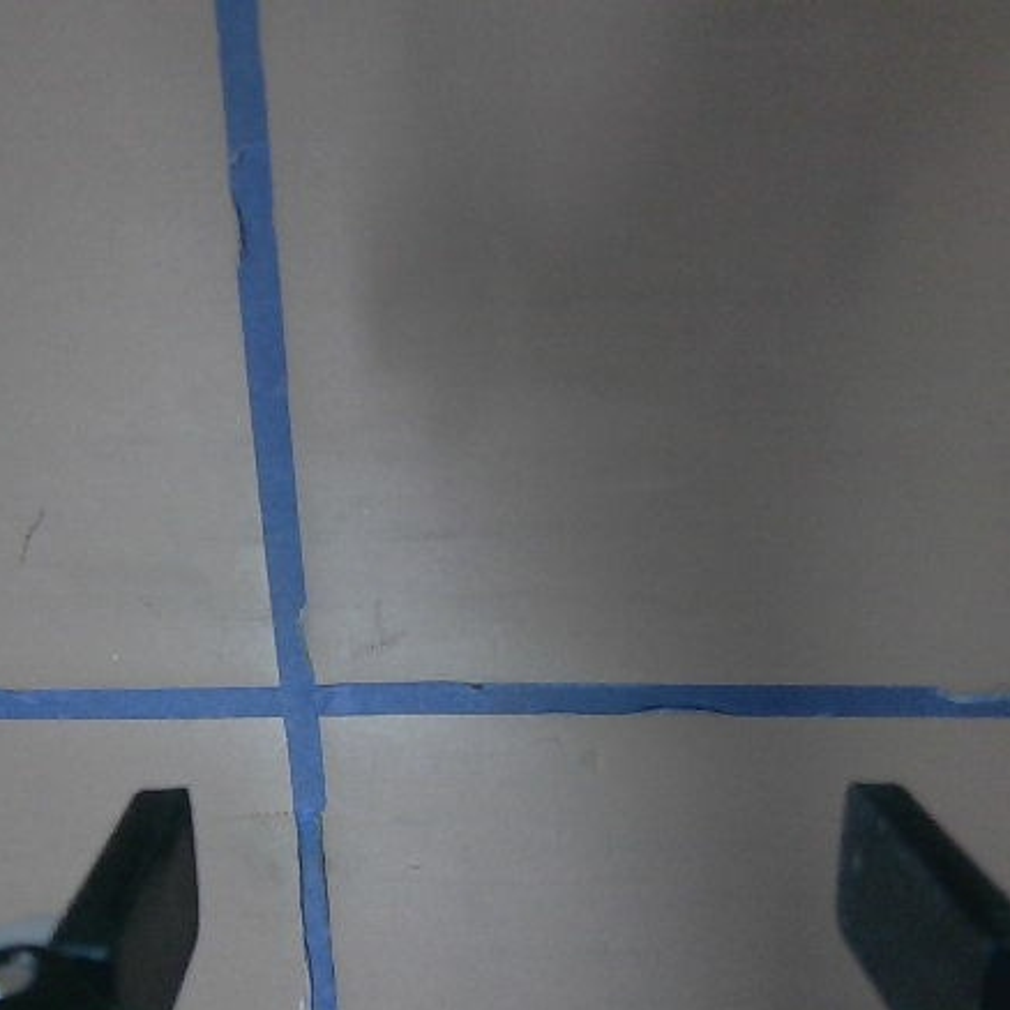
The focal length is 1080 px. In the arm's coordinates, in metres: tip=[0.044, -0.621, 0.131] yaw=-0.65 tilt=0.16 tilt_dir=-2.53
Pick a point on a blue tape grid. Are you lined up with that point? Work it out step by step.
Blue tape grid: pixel (298, 702)
Going straight down, the gripper lands at: (517, 518)
Gap right in the picture ≈ -0.062 m
Gap up in the picture ≈ -0.056 m
Picture right, in the arm's axes = (cos(yaw), sin(yaw)) = (cos(-0.65), sin(-0.65)) = (0.796, -0.605)
Picture up, in the arm's axes = (-sin(yaw), cos(yaw)) = (0.605, 0.796)
Move = gap right × picture right + gap up × picture up = -0.062 × (0.796, -0.605) + (-0.056) × (0.605, 0.796) = (-0.083, -0.007) m
New position = tip + move = (0.044, -0.621) + (-0.083, -0.007) = (-0.039, -0.628) m
Distance to move = √((-0.083)² + (-0.007)²) = 0.083 m
Lined up (within 0.02 m)? 0.083 ≥ 0.02, so no
